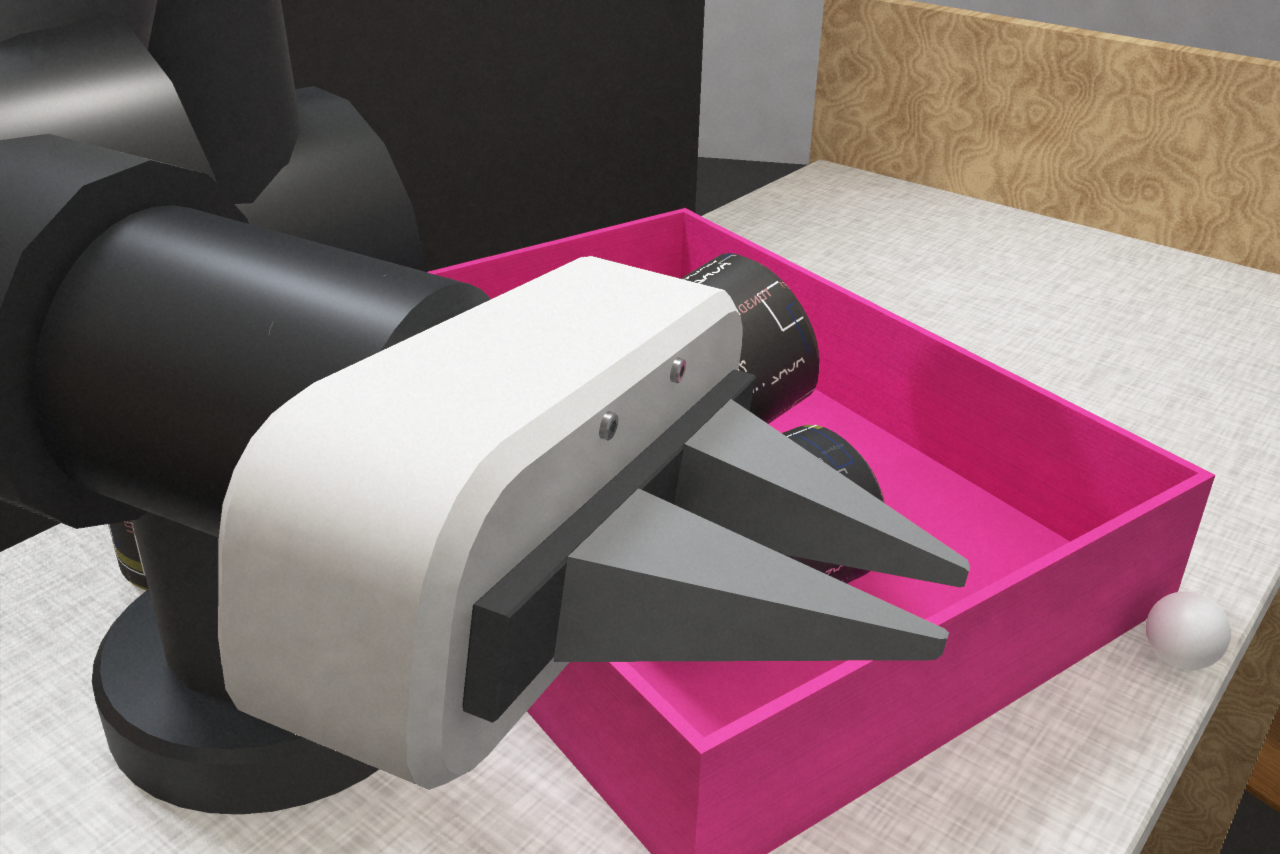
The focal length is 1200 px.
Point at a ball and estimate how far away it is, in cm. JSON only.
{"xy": [1188, 630], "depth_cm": 53.0}
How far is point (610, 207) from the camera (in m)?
1.175
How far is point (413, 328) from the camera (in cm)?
21.9
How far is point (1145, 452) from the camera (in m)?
0.573
